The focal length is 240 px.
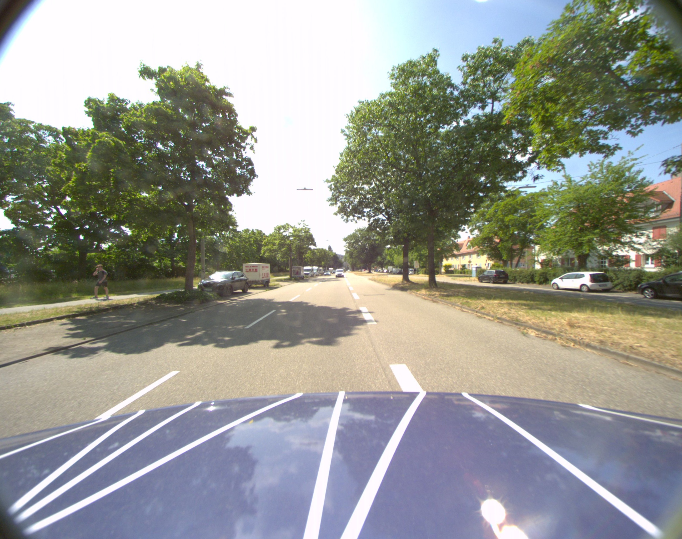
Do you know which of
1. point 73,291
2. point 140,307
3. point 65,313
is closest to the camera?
point 65,313

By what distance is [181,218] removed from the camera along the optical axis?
11425 millimetres

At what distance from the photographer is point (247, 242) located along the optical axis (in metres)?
49.0

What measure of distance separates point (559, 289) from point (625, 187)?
8953mm

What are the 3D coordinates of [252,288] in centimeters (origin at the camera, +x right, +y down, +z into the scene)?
(-834, 154, 2223)

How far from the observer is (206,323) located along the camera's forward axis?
8.19 meters

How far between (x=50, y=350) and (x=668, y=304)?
24.7 metres

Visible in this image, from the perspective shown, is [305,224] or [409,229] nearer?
[409,229]

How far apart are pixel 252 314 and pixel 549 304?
467 inches

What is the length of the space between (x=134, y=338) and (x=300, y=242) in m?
34.9

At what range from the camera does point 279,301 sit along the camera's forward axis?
44.3 ft

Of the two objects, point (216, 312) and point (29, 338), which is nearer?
point (29, 338)

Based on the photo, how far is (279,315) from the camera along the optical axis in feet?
30.6

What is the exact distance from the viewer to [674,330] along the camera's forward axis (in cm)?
520

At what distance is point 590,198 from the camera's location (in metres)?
18.6

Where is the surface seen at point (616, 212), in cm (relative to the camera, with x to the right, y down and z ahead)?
(2110, -461, 1847)

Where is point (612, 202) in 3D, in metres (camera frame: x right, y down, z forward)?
(21.15, -5.42, 18.76)

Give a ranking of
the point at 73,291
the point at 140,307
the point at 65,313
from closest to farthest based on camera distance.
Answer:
the point at 65,313 < the point at 140,307 < the point at 73,291

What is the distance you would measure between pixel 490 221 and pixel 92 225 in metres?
46.9

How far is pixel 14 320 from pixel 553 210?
35.4 meters

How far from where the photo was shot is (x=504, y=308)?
8662mm

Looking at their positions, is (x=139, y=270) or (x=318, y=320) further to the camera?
(x=139, y=270)

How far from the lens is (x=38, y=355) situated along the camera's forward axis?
5.23 meters
